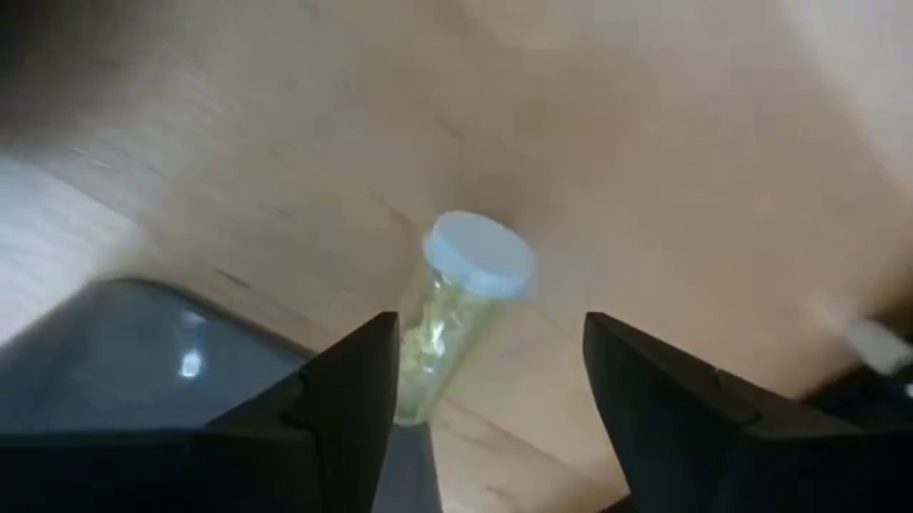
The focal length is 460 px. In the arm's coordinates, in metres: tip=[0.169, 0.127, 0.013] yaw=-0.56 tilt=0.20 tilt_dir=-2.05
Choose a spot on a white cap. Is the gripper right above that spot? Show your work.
White cap: pixel (477, 251)
Where the gripper would land: (492, 283)
Gap right in the picture ≈ -0.005 m
Gap up in the picture ≈ 0.008 m
Picture right, in the arm's axes = (cos(yaw), sin(yaw)) = (cos(-0.56), sin(-0.56)) = (0.847, -0.531)
Picture up, in the arm's axes = (-sin(yaw), cos(yaw)) = (0.531, 0.847)
Move = gap right × picture right + gap up × picture up = -0.005 × (0.847, -0.531) + 0.008 × (0.531, 0.847) = (0.000, 0.009) m
New position = tip + move = (0.169, 0.127) + (0.000, 0.009) = (0.169, 0.136) m
Distance to move = √(0.000² + 0.009²) = 0.009 m
Lined up (within 0.02 m)? 0.009 < 0.02, so yes
